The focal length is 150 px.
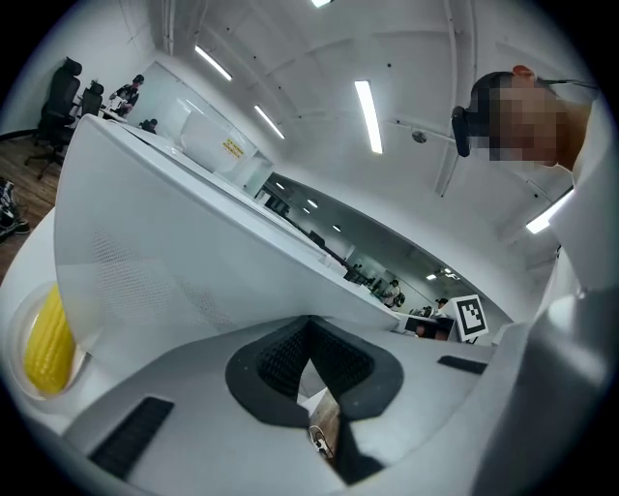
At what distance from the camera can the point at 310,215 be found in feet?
18.466

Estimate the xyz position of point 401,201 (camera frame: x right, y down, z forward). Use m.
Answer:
(2.114, -1.006, 2.930)

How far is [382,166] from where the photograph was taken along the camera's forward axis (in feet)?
10.526

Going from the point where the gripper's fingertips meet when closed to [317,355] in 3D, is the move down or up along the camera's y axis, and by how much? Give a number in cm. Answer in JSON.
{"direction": "down", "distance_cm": 2.8}

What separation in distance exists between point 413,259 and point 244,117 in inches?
283.07

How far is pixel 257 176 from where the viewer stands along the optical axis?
509.5 cm

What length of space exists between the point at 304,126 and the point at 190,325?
17.475ft

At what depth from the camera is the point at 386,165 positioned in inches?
124.43

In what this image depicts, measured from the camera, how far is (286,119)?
3.873 meters

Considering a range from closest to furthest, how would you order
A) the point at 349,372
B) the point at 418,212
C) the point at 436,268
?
the point at 349,372 < the point at 418,212 < the point at 436,268

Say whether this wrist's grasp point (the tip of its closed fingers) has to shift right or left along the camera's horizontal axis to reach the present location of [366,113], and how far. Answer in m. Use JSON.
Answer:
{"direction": "right", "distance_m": 0.769}

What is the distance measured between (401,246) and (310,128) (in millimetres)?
4806

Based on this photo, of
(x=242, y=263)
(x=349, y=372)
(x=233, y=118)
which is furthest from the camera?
(x=233, y=118)

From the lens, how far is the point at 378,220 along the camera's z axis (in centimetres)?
314.3

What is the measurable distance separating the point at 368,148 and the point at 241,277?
13.704ft

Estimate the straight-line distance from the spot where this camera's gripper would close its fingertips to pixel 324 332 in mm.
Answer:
21

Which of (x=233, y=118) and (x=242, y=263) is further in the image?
(x=233, y=118)

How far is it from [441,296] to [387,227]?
146.18 inches

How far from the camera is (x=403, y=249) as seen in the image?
14.620ft

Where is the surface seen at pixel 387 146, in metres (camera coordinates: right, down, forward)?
(1.739, -2.187, 2.657)

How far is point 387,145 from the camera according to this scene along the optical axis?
2634mm

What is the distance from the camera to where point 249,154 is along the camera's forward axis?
4.355 metres

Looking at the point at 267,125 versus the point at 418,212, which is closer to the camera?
the point at 418,212

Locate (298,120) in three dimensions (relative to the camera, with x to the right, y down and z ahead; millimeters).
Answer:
(-329, -3833, 3686)

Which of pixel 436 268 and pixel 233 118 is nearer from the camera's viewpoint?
pixel 233 118

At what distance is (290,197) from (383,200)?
372.0 cm

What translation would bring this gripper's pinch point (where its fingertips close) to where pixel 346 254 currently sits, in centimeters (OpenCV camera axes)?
(129.1, 26.5, 482.7)
